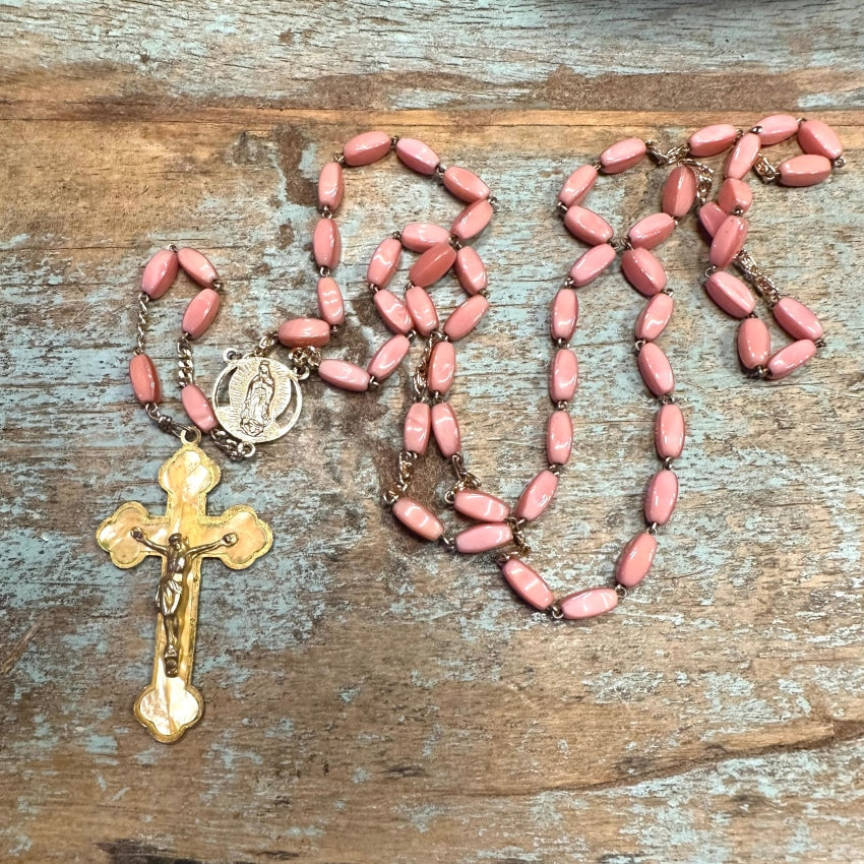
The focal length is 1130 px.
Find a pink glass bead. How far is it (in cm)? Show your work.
Location: (589, 603)
Edges: (560, 608), (617, 597)
Apparent size = sqrt((617 - 560)^2 + (608 - 597)^2) = 58 px
Physical size ≈ 1.1 cm
Distance = focal length * physical size / apparent size = 1130 * 1.1 / 58 = 21.4 cm
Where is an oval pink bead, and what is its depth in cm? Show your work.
Location: (635, 560)
Edges: (622, 584), (649, 534)
Apparent size = sqrt((649 - 622)^2 + (584 - 534)^2) = 57 px
Physical size ≈ 1.1 cm
Distance = focal length * physical size / apparent size = 1130 * 1.1 / 57 = 21.8 cm
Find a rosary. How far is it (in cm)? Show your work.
Location: (427, 419)
Edges: (102, 546), (839, 165)
Apparent size = sqrt((839 - 102)^2 + (546 - 165)^2) = 830 px
Physical size ≈ 16.3 cm
Distance = focal length * physical size / apparent size = 1130 * 16.3 / 830 = 22.2 cm
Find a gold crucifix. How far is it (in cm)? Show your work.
Location: (181, 575)
Edges: (163, 740), (193, 443)
Apparent size = sqrt((193 - 163)^2 + (740 - 443)^2) = 299 px
Physical size ≈ 5.6 cm
Distance = focal length * physical size / apparent size = 1130 * 5.6 / 299 = 21.2 cm
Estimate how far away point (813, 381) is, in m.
0.22
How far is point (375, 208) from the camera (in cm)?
23.8
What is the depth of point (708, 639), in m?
0.21
